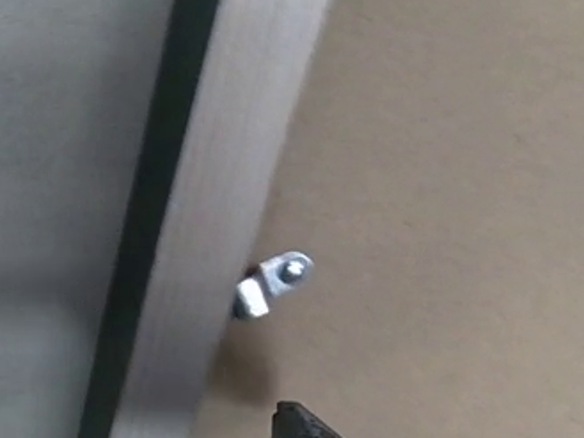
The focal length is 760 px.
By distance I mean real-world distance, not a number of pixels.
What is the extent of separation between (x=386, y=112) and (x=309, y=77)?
0.016 metres

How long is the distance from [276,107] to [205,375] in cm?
5.3

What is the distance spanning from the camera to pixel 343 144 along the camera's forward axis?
0.134 meters

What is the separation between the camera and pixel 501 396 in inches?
7.13

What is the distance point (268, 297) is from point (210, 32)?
0.052 metres

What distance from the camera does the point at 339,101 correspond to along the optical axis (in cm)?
13.0

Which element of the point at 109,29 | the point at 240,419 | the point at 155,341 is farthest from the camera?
the point at 240,419

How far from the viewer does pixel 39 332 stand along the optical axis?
0.451 feet

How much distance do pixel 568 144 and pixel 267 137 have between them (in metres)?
0.061

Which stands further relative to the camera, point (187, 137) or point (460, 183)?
point (460, 183)

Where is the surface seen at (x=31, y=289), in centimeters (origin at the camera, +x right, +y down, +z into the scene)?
(-4.7, 1.3, 13.2)

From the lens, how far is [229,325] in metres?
0.146

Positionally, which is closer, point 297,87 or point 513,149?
point 297,87

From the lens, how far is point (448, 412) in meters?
0.177

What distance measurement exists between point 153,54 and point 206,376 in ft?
0.201

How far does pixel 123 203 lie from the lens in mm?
129

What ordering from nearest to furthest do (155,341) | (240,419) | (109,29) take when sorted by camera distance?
1. (109,29)
2. (155,341)
3. (240,419)

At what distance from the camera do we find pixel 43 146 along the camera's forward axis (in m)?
0.119

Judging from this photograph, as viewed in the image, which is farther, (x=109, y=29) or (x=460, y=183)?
(x=460, y=183)

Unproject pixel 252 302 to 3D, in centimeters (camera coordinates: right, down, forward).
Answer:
(-0.8, 1.6, 14.2)

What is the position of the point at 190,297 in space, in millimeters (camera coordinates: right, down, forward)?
(-18, 14, 134)

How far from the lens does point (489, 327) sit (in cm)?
16.8
